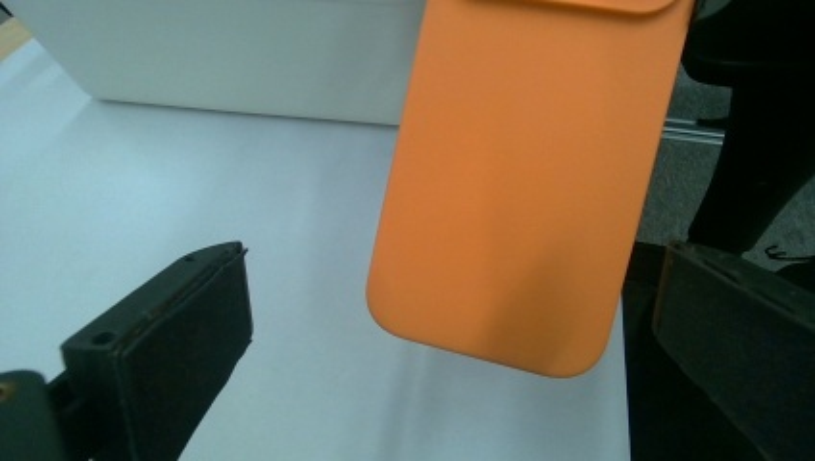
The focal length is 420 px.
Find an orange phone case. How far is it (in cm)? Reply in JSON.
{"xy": [541, 81], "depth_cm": 11.9}
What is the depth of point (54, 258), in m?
0.239
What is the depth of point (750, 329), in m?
0.059
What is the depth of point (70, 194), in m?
0.266
